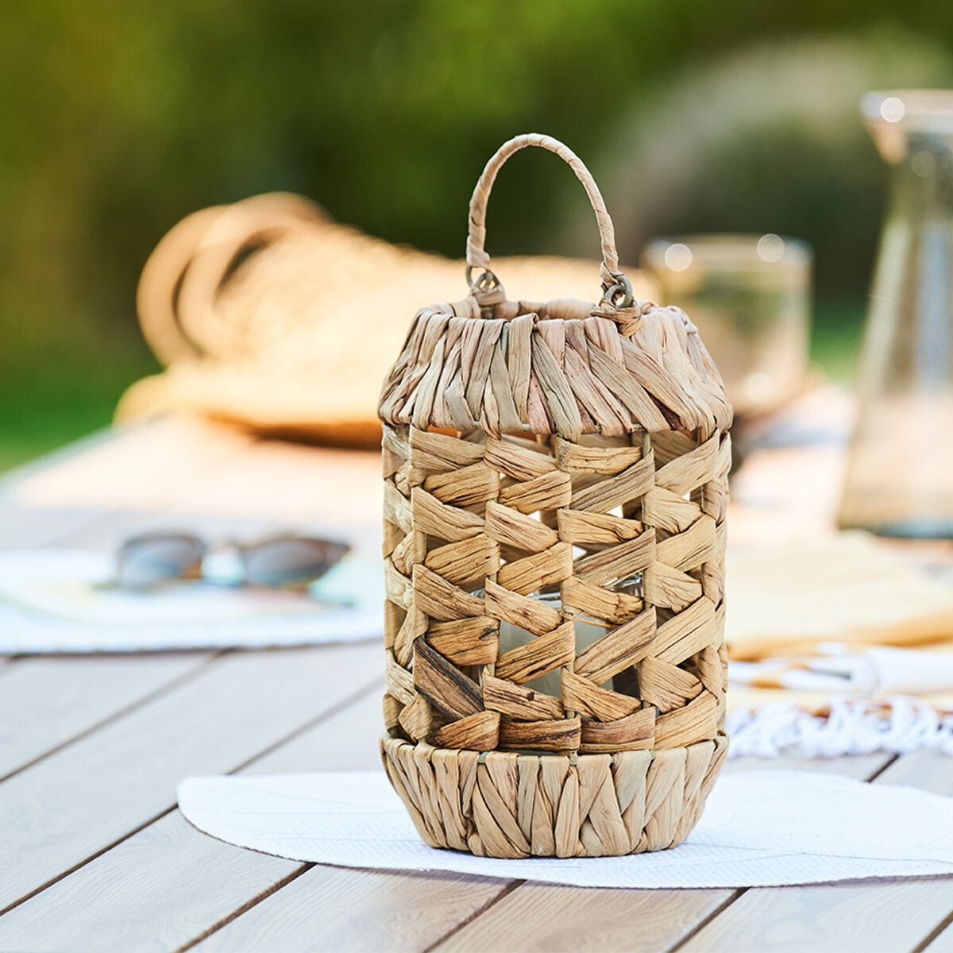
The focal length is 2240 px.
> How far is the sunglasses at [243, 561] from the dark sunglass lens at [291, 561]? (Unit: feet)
0.1
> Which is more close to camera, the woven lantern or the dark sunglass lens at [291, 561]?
woven lantern
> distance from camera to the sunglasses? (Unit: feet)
4.2
